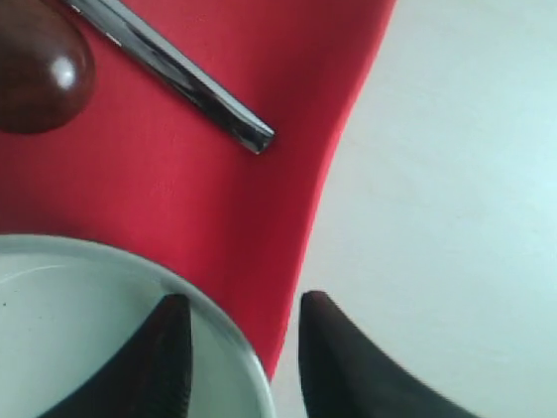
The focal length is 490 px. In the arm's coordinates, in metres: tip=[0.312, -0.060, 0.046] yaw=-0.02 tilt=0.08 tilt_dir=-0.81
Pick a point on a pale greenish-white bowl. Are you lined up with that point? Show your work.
Pale greenish-white bowl: pixel (42, 351)
Where the gripper would land: (232, 228)
Error right in the image: about -0.064 m
Error up in the image: about -0.038 m
Image right, in the arm's axes = (cos(yaw), sin(yaw)) = (cos(-0.02), sin(-0.02)) = (1.000, -0.020)
Image up, in the arm's axes = (-sin(yaw), cos(yaw)) = (0.020, 1.000)
Move = error right * image right + error up * image up = -0.064 * (1.000, -0.020) + (-0.038) * (0.020, 1.000) = (-0.065, -0.037) m
Goal = tip + move = (0.312, -0.060) + (-0.065, -0.037) = (0.247, -0.097) m
Distance to move = sqrt((-0.065)^2 + (-0.037)^2) = 0.075 m
Lined up (within 0.02 m)? 0.075 >= 0.02, so no
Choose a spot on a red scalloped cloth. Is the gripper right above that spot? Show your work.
Red scalloped cloth: pixel (170, 194)
Where the gripper would land: (232, 228)
Error right in the image: about -0.021 m
Error up in the image: about 0.013 m
Image right, in the arm's axes = (cos(yaw), sin(yaw)) = (cos(-0.02), sin(-0.02)) = (1.000, -0.020)
Image up, in the arm's axes = (-sin(yaw), cos(yaw)) = (0.020, 1.000)
Move = error right * image right + error up * image up = -0.021 * (1.000, -0.020) + 0.013 * (0.020, 1.000) = (-0.021, 0.013) m
Goal = tip + move = (0.312, -0.060) + (-0.021, 0.013) = (0.291, -0.047) m
Distance to move = sqrt((-0.021)^2 + 0.013^2) = 0.025 m
Lined up (within 0.02 m)? 0.025 >= 0.02, so no
